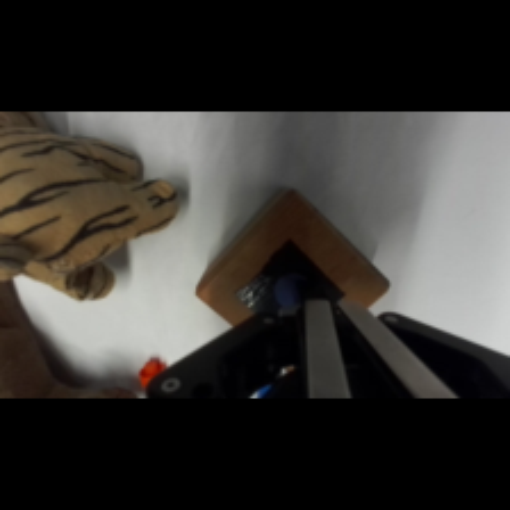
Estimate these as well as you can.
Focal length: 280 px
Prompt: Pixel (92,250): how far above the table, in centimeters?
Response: Its height is 6.6 cm.

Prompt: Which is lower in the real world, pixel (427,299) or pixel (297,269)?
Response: Pixel (427,299) is lower.

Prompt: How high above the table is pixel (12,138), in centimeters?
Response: Its height is 5.5 cm.

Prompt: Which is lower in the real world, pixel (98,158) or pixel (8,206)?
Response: Pixel (98,158) is lower.

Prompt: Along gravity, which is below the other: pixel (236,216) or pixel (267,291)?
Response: Pixel (236,216) is lower.

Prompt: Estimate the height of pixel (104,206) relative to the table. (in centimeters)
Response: Its height is 5.9 cm.

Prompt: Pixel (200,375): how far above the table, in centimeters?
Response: It's 12.4 cm up.

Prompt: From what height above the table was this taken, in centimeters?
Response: It's 19.6 cm up.

